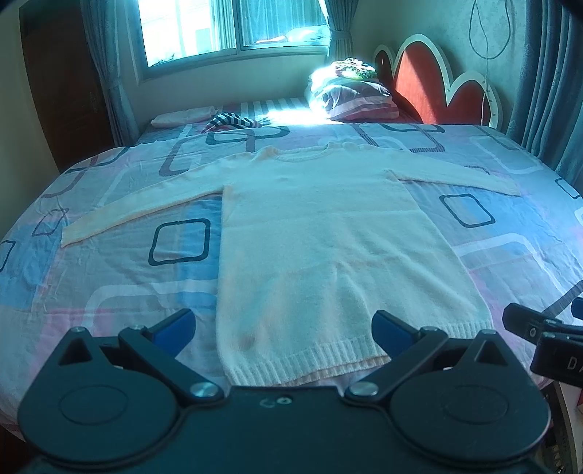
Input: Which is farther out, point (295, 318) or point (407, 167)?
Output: Point (407, 167).
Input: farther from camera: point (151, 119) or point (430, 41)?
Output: Point (151, 119).
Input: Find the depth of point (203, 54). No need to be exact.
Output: ~1.78 m.
